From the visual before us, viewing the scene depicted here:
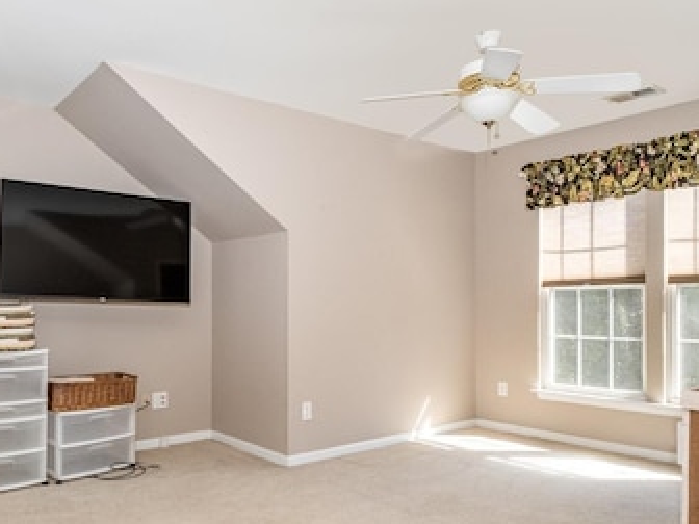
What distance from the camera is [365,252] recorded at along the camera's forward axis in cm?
466

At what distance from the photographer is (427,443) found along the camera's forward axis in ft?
15.4

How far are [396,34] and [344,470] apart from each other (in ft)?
8.44

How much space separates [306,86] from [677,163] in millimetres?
2482

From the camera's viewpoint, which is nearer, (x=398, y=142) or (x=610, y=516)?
(x=610, y=516)

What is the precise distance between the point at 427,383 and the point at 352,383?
2.74 ft

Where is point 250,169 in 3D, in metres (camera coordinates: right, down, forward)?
(-0.65, -0.59, 3.97)

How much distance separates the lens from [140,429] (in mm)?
4227

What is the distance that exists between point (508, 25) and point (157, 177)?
8.05ft

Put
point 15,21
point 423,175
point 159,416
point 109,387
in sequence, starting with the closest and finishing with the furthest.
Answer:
point 15,21 < point 109,387 < point 159,416 < point 423,175

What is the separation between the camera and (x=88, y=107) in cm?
382

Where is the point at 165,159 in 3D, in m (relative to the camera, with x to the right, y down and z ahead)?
(-1.22, -0.67, 3.99)

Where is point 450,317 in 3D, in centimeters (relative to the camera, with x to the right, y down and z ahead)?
(82, 48, 529)

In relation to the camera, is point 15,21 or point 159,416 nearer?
point 15,21

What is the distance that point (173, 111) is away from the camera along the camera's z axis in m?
3.61

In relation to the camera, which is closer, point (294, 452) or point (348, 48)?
point (348, 48)

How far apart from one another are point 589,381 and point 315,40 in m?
3.30

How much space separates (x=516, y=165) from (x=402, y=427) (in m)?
2.33

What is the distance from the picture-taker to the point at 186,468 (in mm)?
3784

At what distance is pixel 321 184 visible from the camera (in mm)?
4395

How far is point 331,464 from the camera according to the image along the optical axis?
4.05 m

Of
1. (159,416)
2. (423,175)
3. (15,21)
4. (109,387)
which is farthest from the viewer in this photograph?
(423,175)

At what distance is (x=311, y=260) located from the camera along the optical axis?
4260mm
